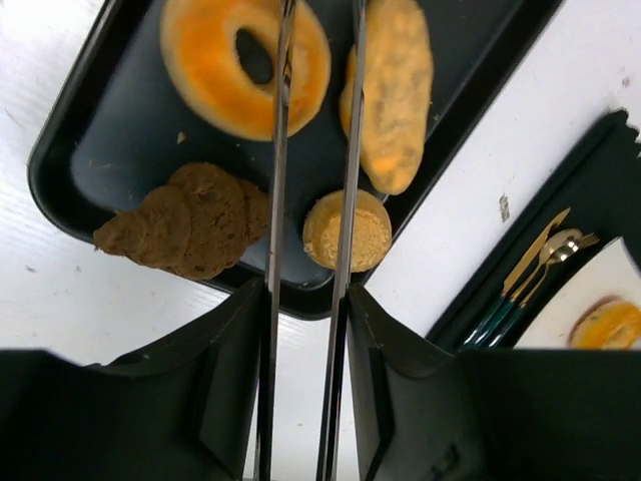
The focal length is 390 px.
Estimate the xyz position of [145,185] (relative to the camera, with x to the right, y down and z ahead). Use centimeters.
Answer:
(-11.1, -3.7, 24.9)

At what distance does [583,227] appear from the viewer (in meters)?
0.432

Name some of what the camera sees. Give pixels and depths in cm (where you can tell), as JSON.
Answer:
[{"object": "long loaf", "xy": [396, 100], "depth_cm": 24.8}, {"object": "round bun", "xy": [371, 235], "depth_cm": 28.7}, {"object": "ring", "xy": [200, 60]}]

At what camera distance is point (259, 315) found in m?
0.137

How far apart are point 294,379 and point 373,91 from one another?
269mm

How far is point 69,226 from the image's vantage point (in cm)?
22.7

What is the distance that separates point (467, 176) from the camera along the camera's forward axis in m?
0.351

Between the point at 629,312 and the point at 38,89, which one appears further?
the point at 629,312

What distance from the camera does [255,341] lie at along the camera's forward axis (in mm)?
132

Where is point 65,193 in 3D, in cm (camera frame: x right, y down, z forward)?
(-14.9, -2.9, 22.8)

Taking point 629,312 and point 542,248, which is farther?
point 629,312

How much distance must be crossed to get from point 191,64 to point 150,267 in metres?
0.107

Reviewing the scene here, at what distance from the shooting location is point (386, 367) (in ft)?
0.229

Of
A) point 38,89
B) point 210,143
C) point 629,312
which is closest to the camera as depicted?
point 38,89

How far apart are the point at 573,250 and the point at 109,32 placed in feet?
1.502

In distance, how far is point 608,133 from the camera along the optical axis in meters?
0.379

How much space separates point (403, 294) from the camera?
0.385 m

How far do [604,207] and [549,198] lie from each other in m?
0.096
